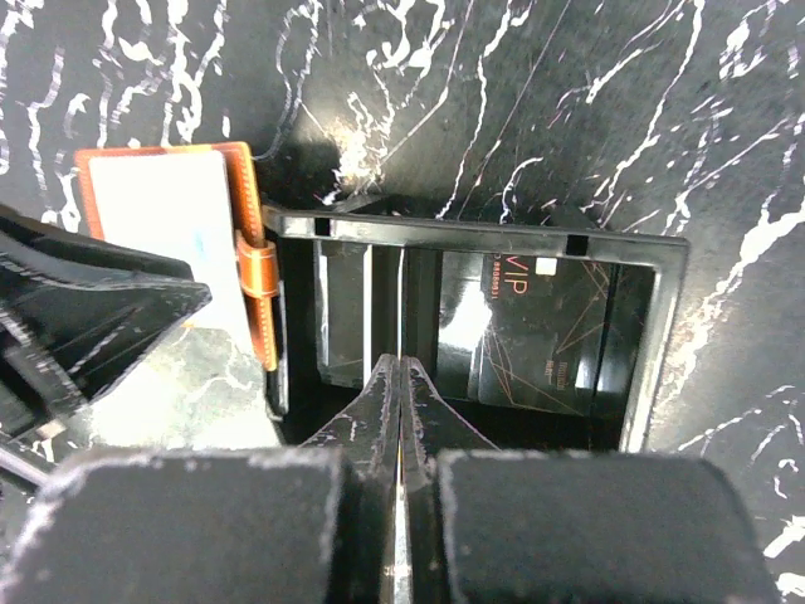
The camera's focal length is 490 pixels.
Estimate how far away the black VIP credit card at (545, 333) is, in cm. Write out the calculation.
Physical span: about 5.2 cm
Endpoints: (487, 327), (600, 340)
Span in the image = sqrt((600 - 487)^2 + (340 - 327)^2) = 114 px
Depth = focal length * physical span / span in the image = 490 * 5.2 / 114 = 22.4 cm
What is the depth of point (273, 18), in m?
0.24
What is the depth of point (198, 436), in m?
0.33
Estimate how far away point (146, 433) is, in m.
0.34
